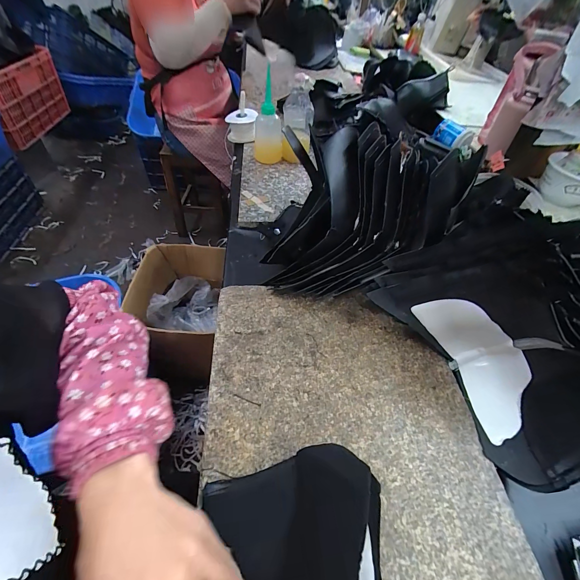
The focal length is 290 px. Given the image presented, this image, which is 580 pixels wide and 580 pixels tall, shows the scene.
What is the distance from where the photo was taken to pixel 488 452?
1.016 ft

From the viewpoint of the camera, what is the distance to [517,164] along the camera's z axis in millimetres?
586

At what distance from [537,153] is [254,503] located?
0.755 m

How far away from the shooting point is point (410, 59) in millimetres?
1028

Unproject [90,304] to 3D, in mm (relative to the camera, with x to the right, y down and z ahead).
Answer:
(-203, 14, 297)

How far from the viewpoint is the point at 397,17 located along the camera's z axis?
1.360m

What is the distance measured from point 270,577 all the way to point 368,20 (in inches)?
78.21

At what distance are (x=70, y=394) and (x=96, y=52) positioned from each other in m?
2.751

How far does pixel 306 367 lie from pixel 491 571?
0.237 meters

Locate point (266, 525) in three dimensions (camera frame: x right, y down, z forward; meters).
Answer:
(-0.021, 0.205, 0.254)

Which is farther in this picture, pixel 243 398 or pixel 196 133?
pixel 196 133

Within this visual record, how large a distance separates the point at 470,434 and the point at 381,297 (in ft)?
0.578

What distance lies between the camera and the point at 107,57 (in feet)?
6.629

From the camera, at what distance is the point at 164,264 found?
3.347 ft

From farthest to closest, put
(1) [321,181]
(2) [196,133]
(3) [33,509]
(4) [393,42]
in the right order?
(4) [393,42] → (2) [196,133] → (1) [321,181] → (3) [33,509]

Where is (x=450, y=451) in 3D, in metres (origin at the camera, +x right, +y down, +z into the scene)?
(0.170, 0.171, 0.308)

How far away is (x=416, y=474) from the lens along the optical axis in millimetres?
293

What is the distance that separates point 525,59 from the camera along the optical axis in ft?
1.947

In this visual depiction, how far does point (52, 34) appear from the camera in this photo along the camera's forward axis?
1.863m

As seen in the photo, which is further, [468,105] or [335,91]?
[468,105]

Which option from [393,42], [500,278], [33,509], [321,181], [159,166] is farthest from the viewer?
[159,166]

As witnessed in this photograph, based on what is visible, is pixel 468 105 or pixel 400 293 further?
pixel 468 105

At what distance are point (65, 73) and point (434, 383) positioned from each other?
104.03 inches
